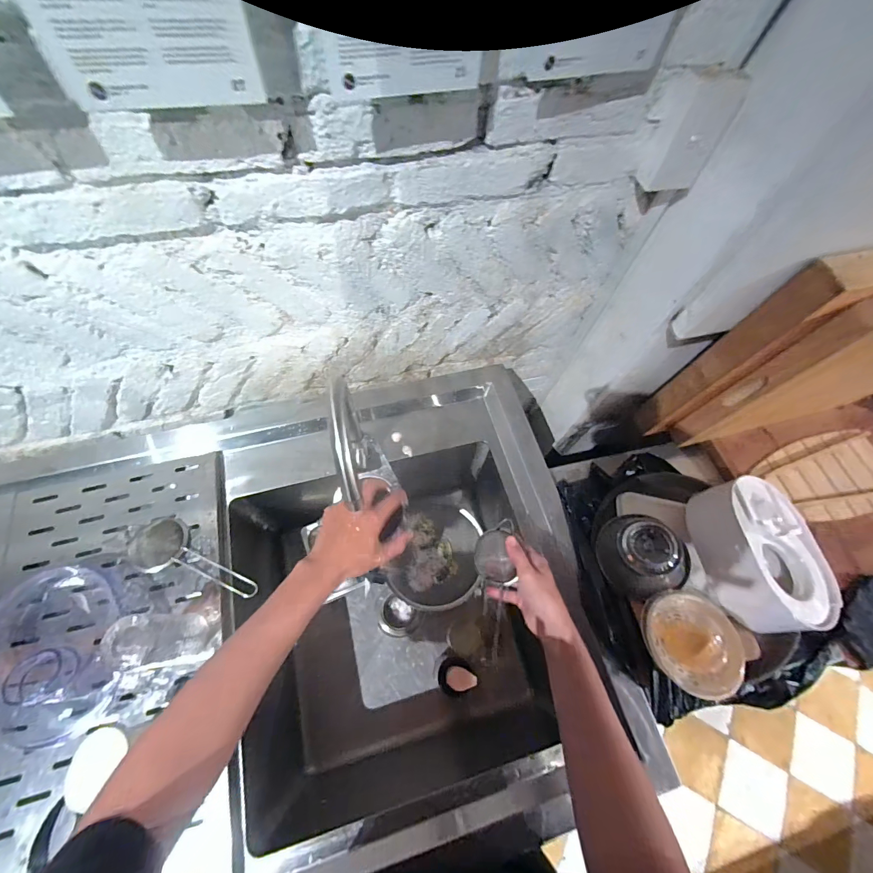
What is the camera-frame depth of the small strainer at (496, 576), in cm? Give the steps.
Edges: (488, 529), (496, 661)
Actual size across the line of sight ≈ 19.3 cm
Size in pixels = √((496 − 488)² + (661 − 529)²) = 132 px
Focal length ≈ 390 px
Distance = focal length × actual size ÷ size in pixels = 390 × 19.3 ÷ 132 = 57.0 cm
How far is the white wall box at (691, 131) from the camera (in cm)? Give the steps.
Edges: (719, 69), (646, 193)
Actual size across the line of sight ≈ 18.4 cm
Size in pixels = √((719 − 646)² + (193 − 69)²) = 144 px
Distance = focal length × actual size ÷ size in pixels = 390 × 18.4 ÷ 144 = 49.8 cm
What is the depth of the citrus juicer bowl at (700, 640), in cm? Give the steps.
Edges: (693, 591), (693, 697)
Actual size across the line of sight ≈ 15.8 cm
Size in pixels = 697 − 591 = 106 px
Distance = focal length × actual size ÷ size in pixels = 390 × 15.8 ÷ 106 = 58.1 cm
